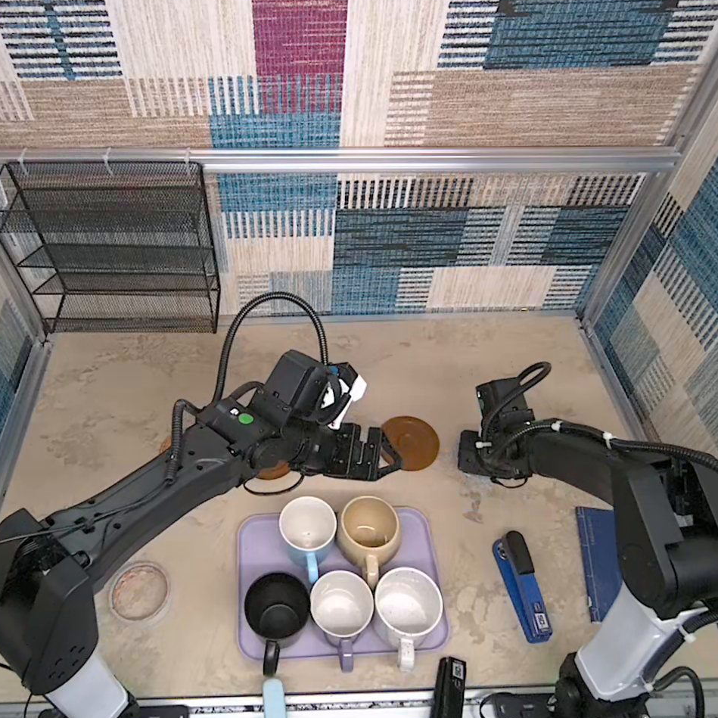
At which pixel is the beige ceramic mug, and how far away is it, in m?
(368, 532), 0.914 m
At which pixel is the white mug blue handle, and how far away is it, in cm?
(306, 524), 88.8 cm
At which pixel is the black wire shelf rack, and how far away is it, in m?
(126, 251), 1.133 m
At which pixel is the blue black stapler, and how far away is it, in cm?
(519, 573), 83.9 cm
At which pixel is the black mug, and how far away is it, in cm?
(277, 603), 84.1 cm
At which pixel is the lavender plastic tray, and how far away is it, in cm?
(262, 548), 90.3 cm
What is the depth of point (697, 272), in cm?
93.1
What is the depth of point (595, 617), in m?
0.834
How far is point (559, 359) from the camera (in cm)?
115.5
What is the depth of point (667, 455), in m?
0.544
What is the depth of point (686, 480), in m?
0.545
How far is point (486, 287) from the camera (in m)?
1.224
